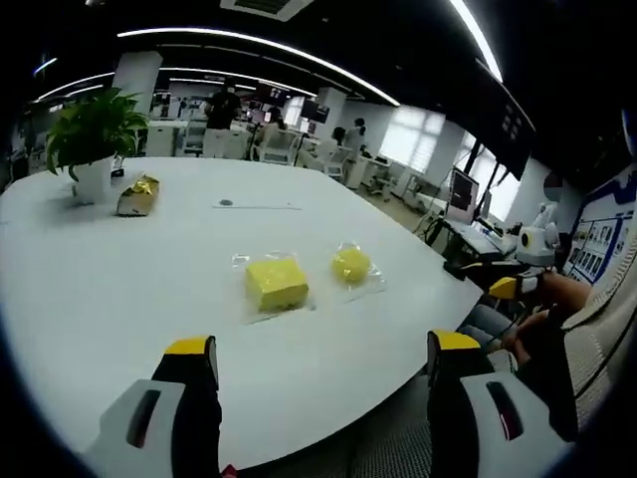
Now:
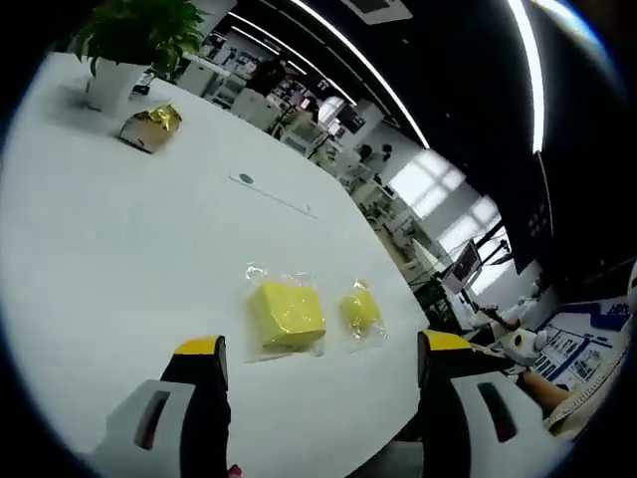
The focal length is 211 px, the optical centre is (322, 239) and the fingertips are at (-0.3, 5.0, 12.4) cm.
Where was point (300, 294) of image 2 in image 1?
[280, 264]
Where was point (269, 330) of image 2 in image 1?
[258, 296]
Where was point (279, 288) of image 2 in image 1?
[261, 265]
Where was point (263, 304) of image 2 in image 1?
[251, 280]
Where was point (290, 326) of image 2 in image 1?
[271, 287]
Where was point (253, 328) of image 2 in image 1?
[248, 298]
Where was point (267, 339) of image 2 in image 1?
[258, 303]
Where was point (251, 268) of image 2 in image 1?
[235, 258]
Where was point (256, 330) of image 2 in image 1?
[251, 299]
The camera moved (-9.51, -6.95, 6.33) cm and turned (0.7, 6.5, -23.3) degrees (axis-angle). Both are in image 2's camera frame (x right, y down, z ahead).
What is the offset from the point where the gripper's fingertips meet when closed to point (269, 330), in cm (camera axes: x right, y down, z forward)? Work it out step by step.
In image 1: (258, 296)
Lens distortion: too large to triangulate
Depth ≈ 22.4 cm
Right of the camera ≈ -6.2 cm
Down from the camera ≈ 10.6 cm
Offset = (right, down, depth) - fingertips = (-6.2, 10.6, 22.4) - (-0.3, 5.0, 12.4) = (-5.9, 5.6, 10.0) cm
If I closed now, would that point be between the fingertips? no
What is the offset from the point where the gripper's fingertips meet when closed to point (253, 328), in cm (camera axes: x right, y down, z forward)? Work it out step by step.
In image 1: (248, 298)
Lens distortion: too large to triangulate
Depth ≈ 23.6 cm
Right of the camera ≈ -8.6 cm
Down from the camera ≈ 11.1 cm
Offset = (right, down, depth) - fingertips = (-8.6, 11.1, 23.6) - (-0.3, 5.0, 12.4) = (-8.3, 6.1, 11.2) cm
If I closed now, would that point be between the fingertips? no
